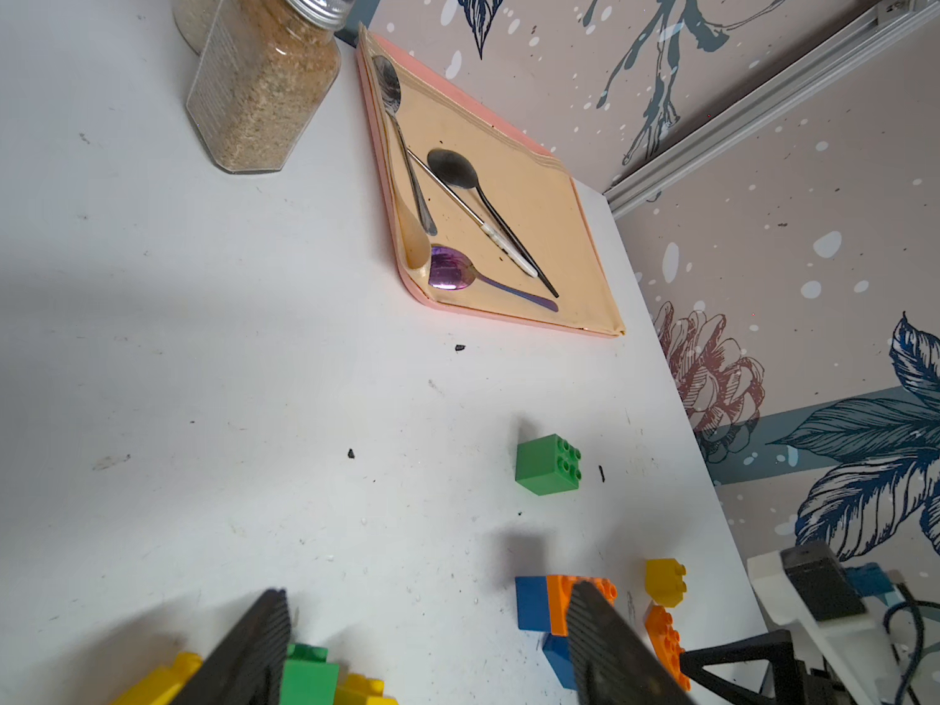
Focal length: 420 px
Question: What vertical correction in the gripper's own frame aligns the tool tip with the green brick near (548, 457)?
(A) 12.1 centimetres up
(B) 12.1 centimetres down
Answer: B

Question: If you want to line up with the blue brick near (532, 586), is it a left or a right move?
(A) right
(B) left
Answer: A

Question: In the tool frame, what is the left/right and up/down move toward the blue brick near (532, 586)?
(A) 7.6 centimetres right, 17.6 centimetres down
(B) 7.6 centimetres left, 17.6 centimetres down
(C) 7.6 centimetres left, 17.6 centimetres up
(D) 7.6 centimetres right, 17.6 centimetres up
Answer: A

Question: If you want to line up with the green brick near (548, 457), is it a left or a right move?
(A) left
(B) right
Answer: B

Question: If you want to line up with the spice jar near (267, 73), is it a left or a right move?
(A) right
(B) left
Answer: B

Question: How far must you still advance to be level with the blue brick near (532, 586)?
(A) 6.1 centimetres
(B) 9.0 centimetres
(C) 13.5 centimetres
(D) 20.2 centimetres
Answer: C

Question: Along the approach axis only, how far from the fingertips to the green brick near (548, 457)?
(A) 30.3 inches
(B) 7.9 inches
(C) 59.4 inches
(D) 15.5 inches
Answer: B

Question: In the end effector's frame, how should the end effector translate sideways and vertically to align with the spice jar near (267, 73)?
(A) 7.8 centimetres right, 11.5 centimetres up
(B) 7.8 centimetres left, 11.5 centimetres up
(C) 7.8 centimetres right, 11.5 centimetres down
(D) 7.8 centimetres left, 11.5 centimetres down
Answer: B

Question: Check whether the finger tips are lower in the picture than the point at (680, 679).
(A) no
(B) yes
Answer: A

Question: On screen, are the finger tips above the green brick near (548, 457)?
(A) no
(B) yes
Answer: A

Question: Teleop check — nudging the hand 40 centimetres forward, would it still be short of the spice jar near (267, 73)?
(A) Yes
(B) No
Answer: B

